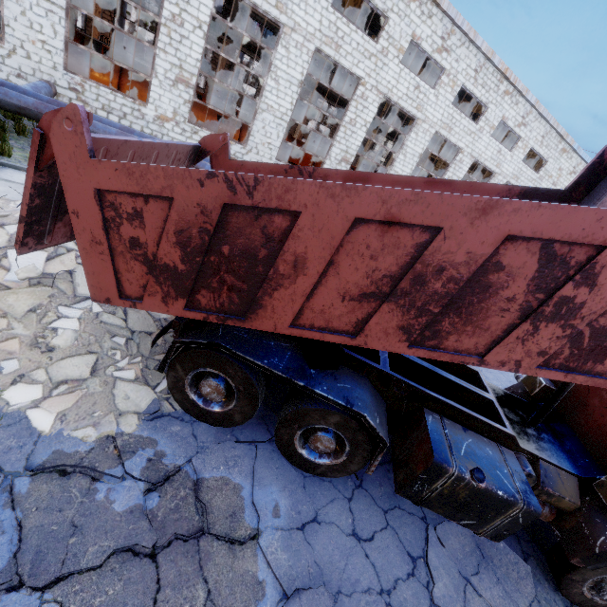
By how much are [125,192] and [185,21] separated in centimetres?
1384

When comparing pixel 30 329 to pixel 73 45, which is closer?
pixel 30 329

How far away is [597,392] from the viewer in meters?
4.68

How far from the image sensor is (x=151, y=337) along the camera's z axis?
15.8 ft

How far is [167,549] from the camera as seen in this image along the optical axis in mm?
2979

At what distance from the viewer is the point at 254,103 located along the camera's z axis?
98.6 ft

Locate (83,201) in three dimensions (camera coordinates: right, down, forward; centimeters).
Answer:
(-207, -96, 286)

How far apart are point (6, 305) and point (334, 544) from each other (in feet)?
16.5

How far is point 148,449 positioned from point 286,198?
328cm

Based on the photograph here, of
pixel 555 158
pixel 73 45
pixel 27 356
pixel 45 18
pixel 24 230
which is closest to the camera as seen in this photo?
pixel 24 230

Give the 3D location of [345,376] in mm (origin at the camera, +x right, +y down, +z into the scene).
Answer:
(549, 943, 3945)

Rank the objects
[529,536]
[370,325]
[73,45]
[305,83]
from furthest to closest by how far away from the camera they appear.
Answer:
[305,83] > [73,45] > [529,536] > [370,325]

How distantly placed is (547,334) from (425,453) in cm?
195

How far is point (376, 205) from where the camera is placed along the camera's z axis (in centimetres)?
239

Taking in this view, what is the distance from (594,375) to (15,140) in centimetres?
1393

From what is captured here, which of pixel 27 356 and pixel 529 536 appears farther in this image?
pixel 529 536

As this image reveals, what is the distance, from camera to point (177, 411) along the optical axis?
420 centimetres

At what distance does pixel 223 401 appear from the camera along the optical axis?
4.12 m

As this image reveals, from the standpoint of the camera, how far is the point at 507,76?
17.9 m

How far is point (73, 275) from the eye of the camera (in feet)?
14.4

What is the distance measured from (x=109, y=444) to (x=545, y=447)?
5808 millimetres

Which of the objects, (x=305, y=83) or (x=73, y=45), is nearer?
(x=73, y=45)

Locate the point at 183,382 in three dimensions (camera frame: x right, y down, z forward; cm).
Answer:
(-154, 102, 390)
